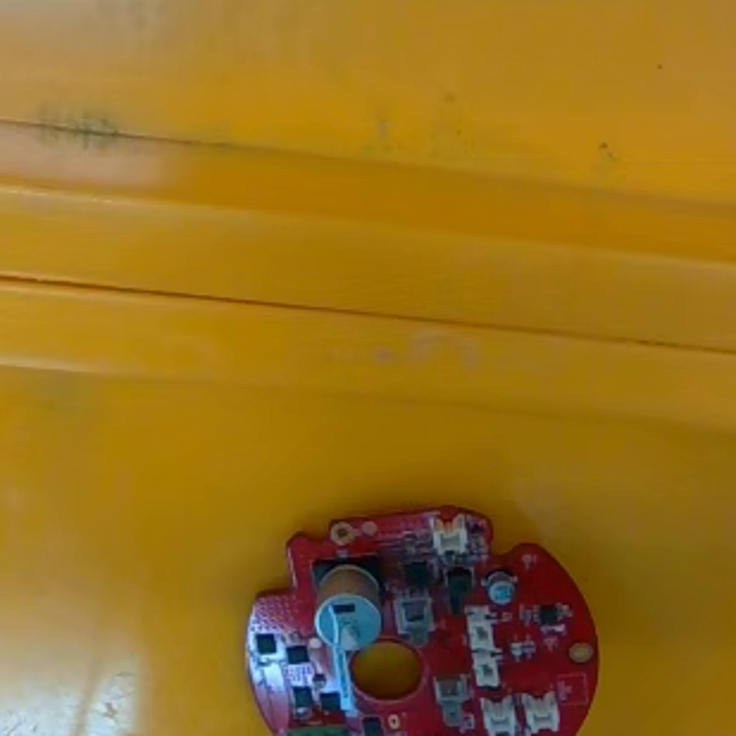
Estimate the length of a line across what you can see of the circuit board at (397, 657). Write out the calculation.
Physical size ≈ 9.0 cm
Opposite edges: (248, 657), (596, 657)
Size in the image = 596 − 248 = 348 px
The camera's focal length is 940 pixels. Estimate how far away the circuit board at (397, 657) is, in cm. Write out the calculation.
Depth = focal length × physical size / size in the image = 940 × 9.0 / 348 = 24.3 cm
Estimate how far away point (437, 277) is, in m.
0.155
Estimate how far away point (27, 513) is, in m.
0.238
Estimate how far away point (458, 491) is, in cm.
24.1
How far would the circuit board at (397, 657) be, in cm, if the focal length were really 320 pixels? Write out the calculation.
Depth = focal length × physical size / size in the image = 320 × 9.0 / 348 = 8.3 cm
